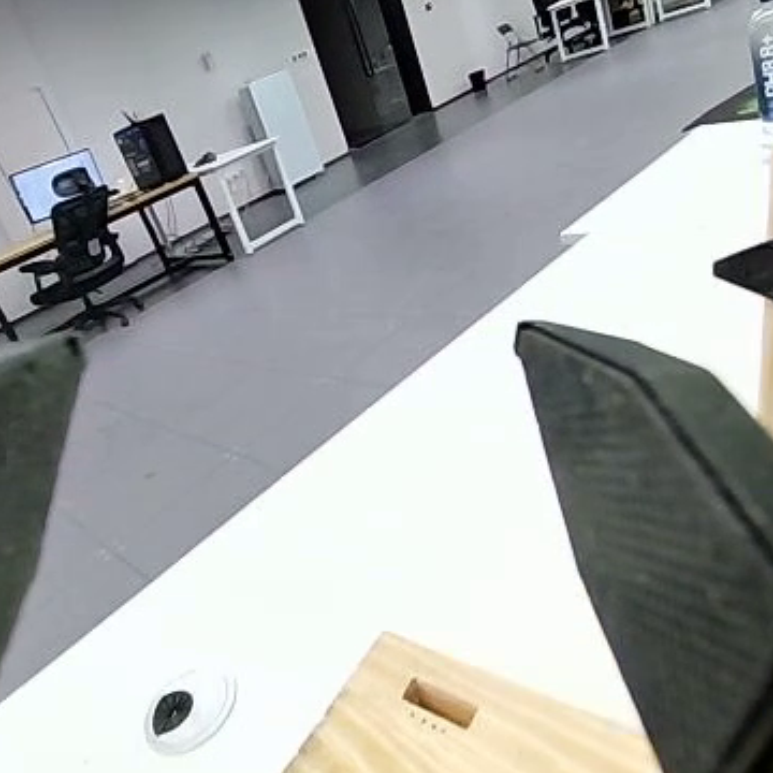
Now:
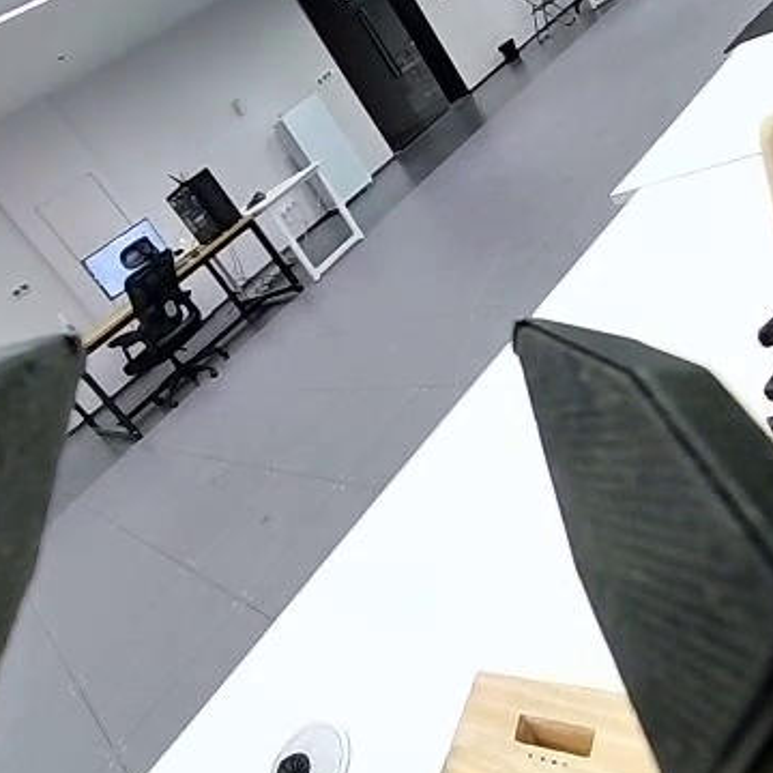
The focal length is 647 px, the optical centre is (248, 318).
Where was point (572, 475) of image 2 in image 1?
on the gripper
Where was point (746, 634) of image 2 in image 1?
on the gripper
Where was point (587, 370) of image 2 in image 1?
on the gripper
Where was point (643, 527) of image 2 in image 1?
on the gripper
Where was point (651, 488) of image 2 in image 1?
on the gripper
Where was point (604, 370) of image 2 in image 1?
on the gripper
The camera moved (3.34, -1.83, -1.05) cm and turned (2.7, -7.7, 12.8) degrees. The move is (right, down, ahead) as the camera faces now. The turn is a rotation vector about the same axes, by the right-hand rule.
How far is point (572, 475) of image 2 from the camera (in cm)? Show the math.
Same point in image 1: it moves with the camera, so can't triangulate
Estimated depth ≈ 8.3 cm
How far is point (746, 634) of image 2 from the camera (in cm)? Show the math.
Same point in image 1: it moves with the camera, so can't triangulate
Estimated depth ≈ 5.2 cm
